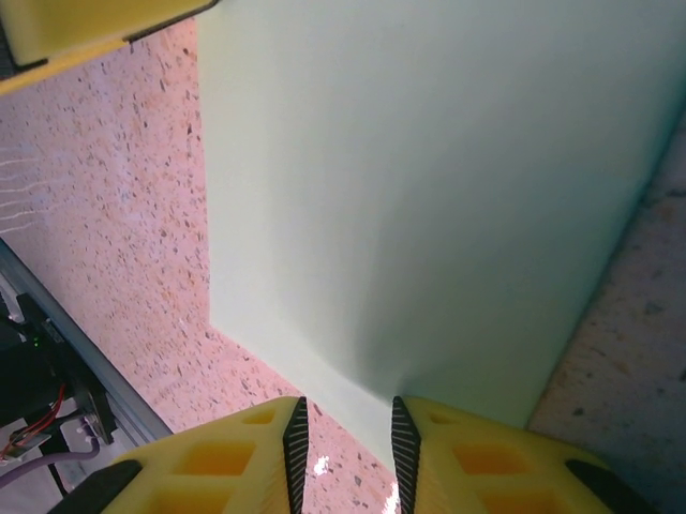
Query: The spot at (x=474, y=363) from the spot at (x=236, y=302), distance? In mm, please. Just the number.
Result: 78
Query: The spot at (x=196, y=60) and the spot at (x=153, y=231): how much farther off is the second one? In mm, please. Just the number.
Result: 54
Query: From where this photo was taken, how far away is the spot at (x=388, y=351)? In mm, please. Just the number.
Result: 90
Query: Along the viewing direction, how far away is the spot at (x=474, y=363)? In mm, please. Just the number.
Result: 76
Query: Can you estimate how far the spot at (x=388, y=351) is from the spot at (x=153, y=231)? In mm, please. Just the number.
Result: 107
Query: how about the spot at (x=459, y=131), is it farther than 93 millimeters from the camera
Result: No
